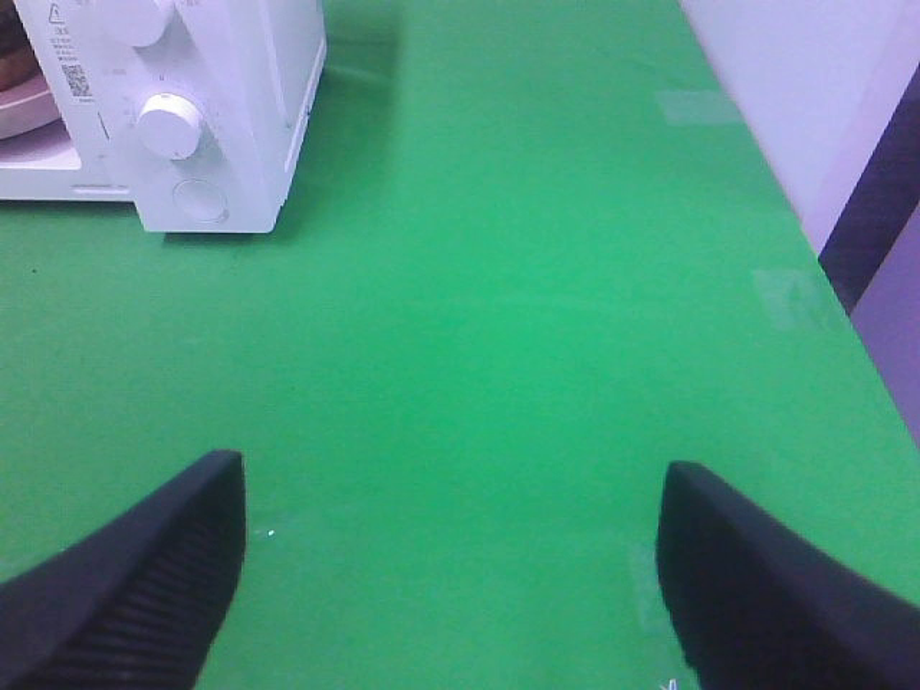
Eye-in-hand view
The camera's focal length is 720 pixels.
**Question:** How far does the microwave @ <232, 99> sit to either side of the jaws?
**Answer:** I'd say 5.2 in to the left.

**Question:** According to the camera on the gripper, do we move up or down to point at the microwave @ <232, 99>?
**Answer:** Go up to aim at the microwave @ <232, 99>.

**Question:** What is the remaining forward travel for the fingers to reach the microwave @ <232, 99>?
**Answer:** Approximately 14.0 in.

